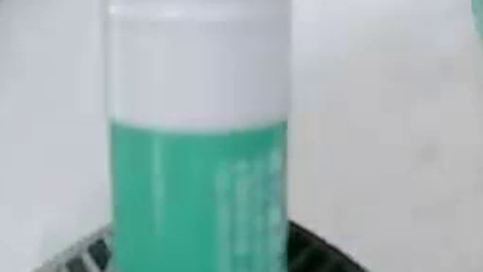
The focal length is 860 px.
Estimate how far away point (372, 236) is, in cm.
35.3
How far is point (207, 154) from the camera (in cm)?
9.8
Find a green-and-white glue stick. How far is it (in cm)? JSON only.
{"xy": [198, 64], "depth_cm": 9.7}
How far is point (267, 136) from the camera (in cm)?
10.1
